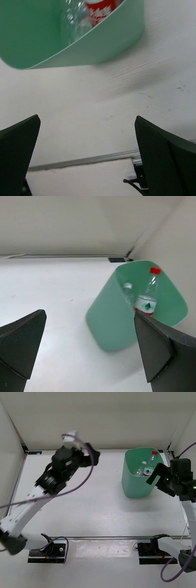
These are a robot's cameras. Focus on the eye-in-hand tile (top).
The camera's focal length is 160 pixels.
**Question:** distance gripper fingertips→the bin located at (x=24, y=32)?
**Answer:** 19.5 cm.

